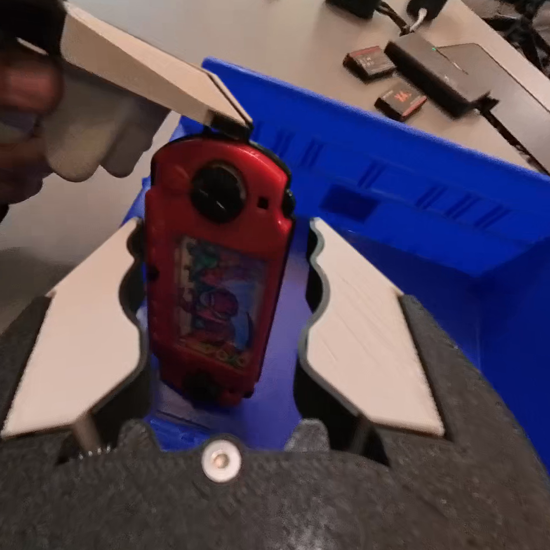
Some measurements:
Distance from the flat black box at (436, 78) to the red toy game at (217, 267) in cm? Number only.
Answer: 42.0
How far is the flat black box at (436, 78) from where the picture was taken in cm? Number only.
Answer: 41.1
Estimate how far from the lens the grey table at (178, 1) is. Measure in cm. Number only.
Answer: 37.8
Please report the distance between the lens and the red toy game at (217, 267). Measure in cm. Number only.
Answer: 13.4
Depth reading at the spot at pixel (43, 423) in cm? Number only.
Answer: 5.8
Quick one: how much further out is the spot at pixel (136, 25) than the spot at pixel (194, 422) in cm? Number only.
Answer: 13.4
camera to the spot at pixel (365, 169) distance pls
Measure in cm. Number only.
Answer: 24.6
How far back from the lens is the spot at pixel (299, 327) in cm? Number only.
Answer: 25.2
